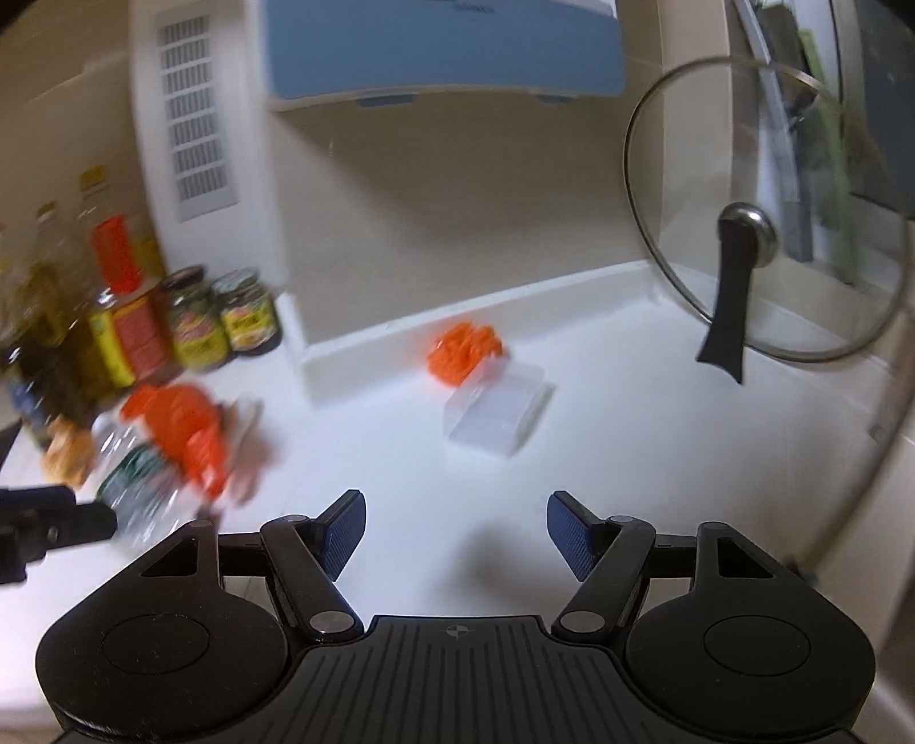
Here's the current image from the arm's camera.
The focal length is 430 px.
The true length of the orange plastic bag at (x=465, y=344), not its pixel size, is 7.0 centimetres.
Edge to edge, the orange plastic bag at (x=465, y=344) spans 4.0 centimetres.
The z-distance from the camera to the metal vent grille is 41.6 centimetres.
